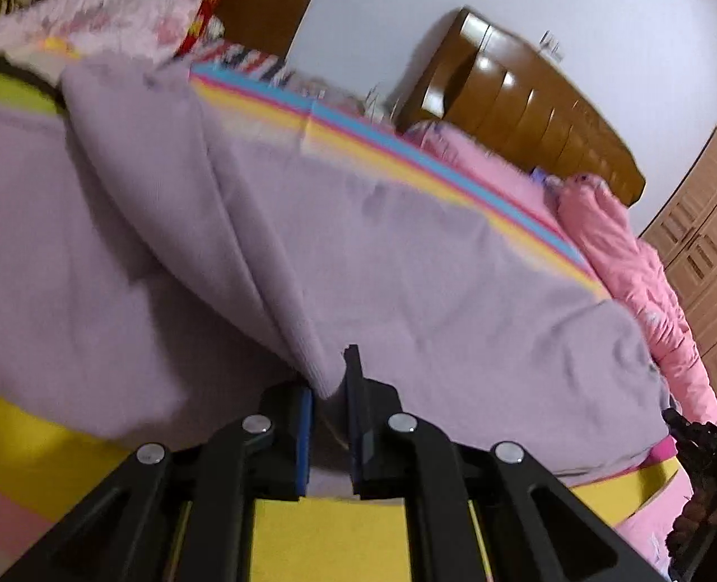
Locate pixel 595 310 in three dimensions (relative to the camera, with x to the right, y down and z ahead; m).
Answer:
(0.288, 0.028, 0.347)

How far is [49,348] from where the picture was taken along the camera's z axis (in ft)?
0.305

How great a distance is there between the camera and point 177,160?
0.492 ft

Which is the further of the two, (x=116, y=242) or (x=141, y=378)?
(x=116, y=242)

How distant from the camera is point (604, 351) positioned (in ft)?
1.002

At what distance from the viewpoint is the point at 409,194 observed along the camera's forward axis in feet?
0.968

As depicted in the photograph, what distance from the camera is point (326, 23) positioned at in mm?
1154

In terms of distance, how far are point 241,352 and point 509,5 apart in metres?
1.823

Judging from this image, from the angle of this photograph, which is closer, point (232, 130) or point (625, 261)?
point (232, 130)

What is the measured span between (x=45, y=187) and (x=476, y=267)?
301 millimetres

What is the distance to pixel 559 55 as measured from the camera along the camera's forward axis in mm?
1248

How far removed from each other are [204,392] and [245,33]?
1557mm

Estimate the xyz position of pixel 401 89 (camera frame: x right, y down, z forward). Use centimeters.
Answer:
(22.0, -93.7, 141.7)

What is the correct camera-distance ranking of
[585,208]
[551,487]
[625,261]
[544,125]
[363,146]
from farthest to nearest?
[544,125]
[585,208]
[625,261]
[363,146]
[551,487]

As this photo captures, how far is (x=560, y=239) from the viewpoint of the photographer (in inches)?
26.01

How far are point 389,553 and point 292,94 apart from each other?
0.533 metres

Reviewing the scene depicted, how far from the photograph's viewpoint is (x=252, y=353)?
5.10 inches

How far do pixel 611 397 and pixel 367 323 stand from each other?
0.270 m

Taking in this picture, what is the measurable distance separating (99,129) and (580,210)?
1.448m

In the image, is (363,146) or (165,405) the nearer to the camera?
(165,405)

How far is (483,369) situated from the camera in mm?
196

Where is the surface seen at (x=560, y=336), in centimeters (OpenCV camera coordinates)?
(18.0, 4.2, 26.8)

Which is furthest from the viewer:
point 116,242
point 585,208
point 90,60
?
point 585,208
